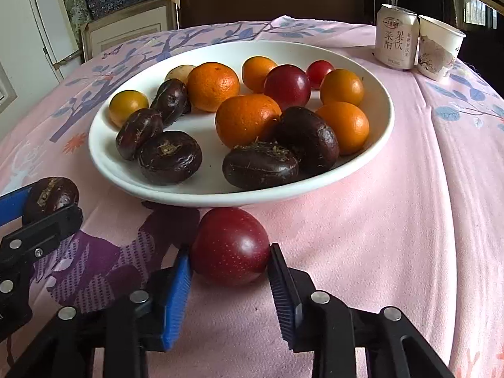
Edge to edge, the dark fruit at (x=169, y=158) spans 3.9 cm.
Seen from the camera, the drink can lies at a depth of 21.4 cm.
